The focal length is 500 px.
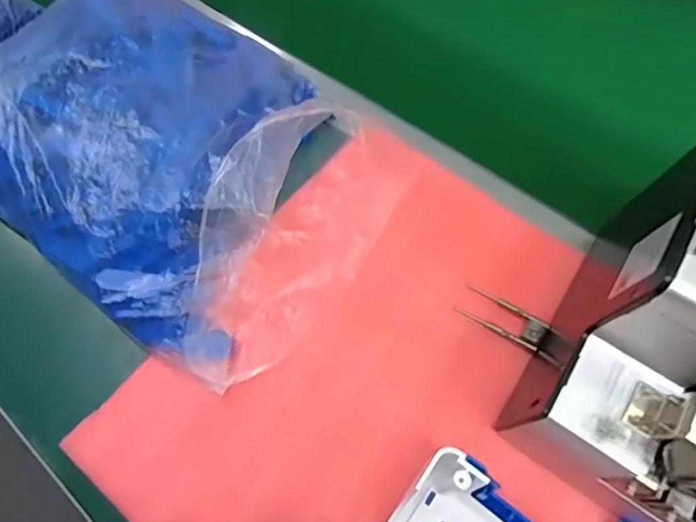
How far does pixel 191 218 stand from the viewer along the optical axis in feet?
1.085

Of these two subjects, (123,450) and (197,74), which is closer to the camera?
(123,450)

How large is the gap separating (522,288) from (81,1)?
44.8 cm

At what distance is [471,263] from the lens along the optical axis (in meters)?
0.388

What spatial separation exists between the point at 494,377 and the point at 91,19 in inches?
17.09

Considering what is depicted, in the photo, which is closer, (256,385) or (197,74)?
(256,385)

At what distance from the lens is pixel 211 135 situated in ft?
1.174

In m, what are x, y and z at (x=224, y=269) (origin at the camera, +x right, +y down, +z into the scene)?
(-0.086, 0.006, 0.341)

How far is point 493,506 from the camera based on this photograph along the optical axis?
313 mm

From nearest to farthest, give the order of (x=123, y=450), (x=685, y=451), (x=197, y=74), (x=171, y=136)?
(x=685, y=451) < (x=123, y=450) < (x=171, y=136) < (x=197, y=74)

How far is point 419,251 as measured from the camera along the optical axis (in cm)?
38.6

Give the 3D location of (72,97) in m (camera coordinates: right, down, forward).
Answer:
(-0.219, -0.130, 0.364)

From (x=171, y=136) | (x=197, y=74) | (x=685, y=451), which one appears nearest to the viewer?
(x=685, y=451)

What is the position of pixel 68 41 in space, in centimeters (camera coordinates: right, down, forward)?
(-23.3, -18.4, 37.9)

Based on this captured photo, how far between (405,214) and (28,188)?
28.2 cm

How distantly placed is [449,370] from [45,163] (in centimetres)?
32.8

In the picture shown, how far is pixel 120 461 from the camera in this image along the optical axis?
1.033 ft

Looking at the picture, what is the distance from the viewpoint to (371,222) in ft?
1.277

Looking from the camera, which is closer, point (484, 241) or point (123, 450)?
point (123, 450)

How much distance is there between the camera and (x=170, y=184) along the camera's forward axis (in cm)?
33.8

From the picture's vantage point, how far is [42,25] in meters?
0.390

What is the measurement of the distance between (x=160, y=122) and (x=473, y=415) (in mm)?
305

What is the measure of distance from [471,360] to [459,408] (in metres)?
0.034
